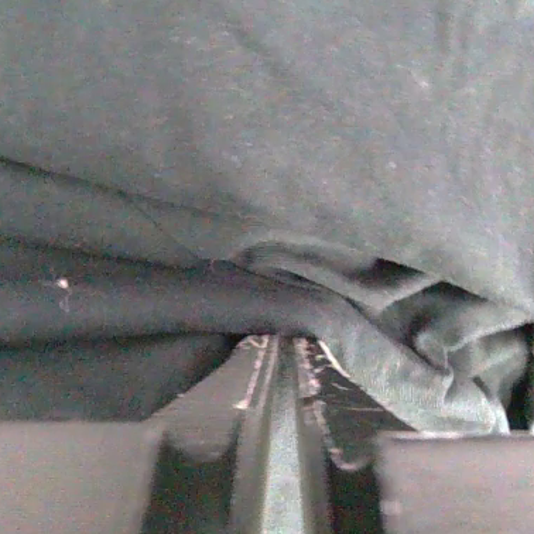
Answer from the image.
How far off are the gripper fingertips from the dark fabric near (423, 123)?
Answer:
roughly 6.6 cm
